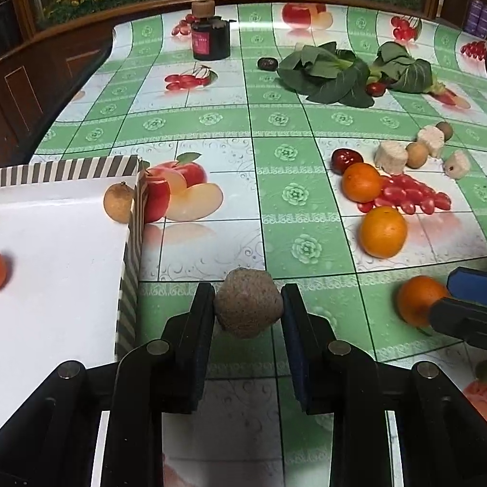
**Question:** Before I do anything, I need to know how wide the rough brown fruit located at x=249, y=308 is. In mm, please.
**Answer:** 27 millimeters.

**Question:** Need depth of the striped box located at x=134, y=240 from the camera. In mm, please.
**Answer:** 167 millimeters.

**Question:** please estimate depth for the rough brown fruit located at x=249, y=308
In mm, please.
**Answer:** 110 millimeters.

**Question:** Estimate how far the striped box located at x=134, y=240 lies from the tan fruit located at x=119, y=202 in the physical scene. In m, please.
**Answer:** 0.036 meters.

